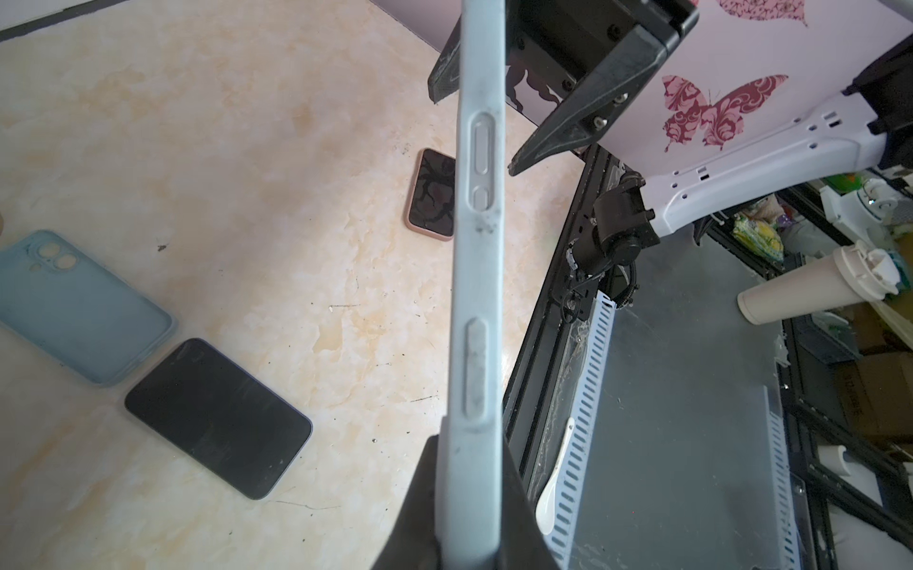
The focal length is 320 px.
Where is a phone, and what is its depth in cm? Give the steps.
Pixel: (207, 406)
Edge pixels: (155, 367), (288, 466)
Span in the image = √((288 − 155)² + (466 − 367)²) = 166 px
Real span ≈ 14.7 cm
Distance = focal length × real span / span in the image = 320 × 14.7 / 166 = 28.3 cm
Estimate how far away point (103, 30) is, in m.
0.410
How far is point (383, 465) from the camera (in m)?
0.330
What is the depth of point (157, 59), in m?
0.420
